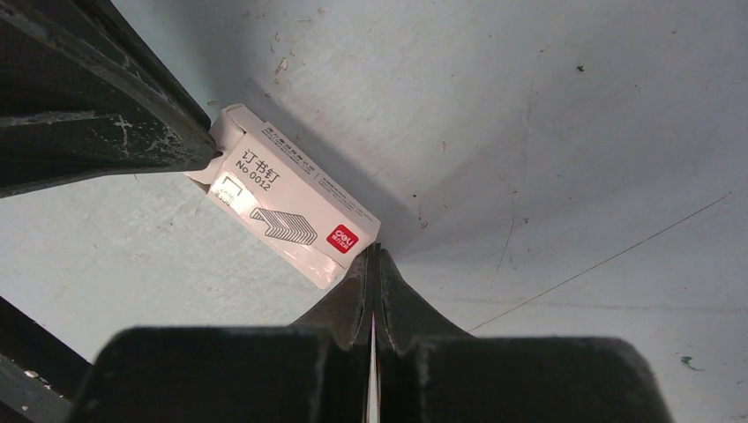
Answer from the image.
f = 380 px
The estimate for the length of the white-and-red cardboard box at x=273, y=189 is 58 mm.
Edge to edge, the white-and-red cardboard box at x=273, y=189 spans 32 mm.
From the viewpoint of this photo, the white-and-red cardboard box at x=273, y=189 is 124 mm away.
